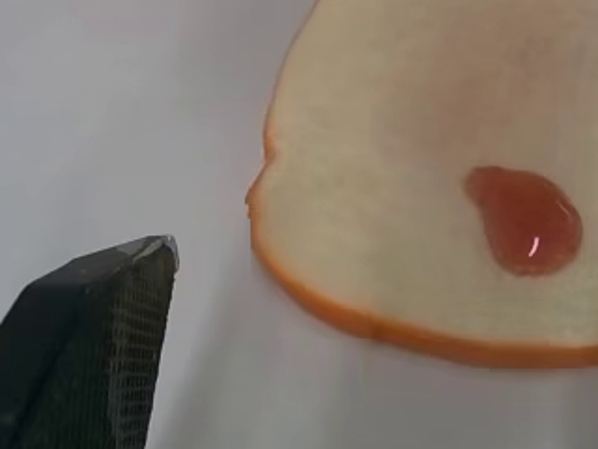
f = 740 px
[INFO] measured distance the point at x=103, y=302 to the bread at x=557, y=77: 5 inches
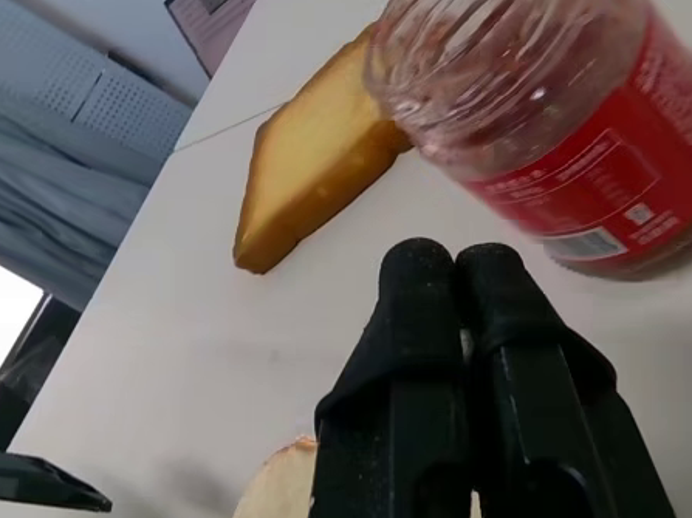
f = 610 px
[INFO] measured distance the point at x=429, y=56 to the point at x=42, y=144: 53 inches
